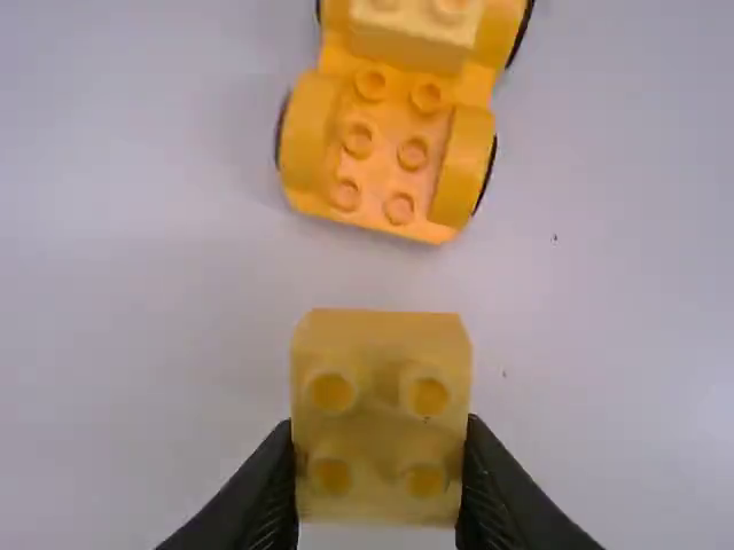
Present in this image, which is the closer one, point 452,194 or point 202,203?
point 452,194

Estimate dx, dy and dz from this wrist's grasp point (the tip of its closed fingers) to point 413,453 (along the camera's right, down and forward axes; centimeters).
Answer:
(0.6, -0.5, -1.8)

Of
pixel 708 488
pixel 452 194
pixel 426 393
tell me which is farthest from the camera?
pixel 708 488

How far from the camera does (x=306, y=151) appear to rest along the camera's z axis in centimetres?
11.9

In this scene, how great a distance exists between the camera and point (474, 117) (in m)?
0.12

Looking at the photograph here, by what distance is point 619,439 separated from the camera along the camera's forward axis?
146mm

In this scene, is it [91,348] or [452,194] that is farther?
[91,348]

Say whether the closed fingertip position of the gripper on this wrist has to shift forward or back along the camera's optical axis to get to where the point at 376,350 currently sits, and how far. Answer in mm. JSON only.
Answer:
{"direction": "back", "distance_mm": 19}

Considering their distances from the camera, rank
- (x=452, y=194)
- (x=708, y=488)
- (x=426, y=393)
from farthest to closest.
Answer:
(x=708, y=488)
(x=452, y=194)
(x=426, y=393)

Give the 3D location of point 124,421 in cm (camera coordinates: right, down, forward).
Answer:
(-8.4, 4.7, 14.7)

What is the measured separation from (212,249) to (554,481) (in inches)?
5.35

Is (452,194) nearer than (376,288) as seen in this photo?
Yes

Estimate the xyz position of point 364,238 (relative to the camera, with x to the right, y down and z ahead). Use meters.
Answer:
(-0.004, -0.013, 0.147)

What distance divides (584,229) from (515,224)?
23mm

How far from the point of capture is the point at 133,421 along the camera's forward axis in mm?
147

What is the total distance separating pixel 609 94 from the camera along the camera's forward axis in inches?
5.80

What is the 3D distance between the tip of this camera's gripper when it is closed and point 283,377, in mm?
60

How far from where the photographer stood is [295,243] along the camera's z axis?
0.483 feet

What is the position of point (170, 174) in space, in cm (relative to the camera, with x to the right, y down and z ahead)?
(-6.9, -3.5, 14.8)

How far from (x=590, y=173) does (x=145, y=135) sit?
148 mm

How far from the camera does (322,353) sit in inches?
2.96

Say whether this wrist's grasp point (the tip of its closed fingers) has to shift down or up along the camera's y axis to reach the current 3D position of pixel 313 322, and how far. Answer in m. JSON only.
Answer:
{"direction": "up", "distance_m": 0.026}

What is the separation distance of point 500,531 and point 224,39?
0.16 meters

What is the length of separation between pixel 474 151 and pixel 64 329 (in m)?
0.14

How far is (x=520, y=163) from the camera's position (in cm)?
14.7

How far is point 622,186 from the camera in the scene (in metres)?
0.15

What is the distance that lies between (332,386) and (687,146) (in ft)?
0.48
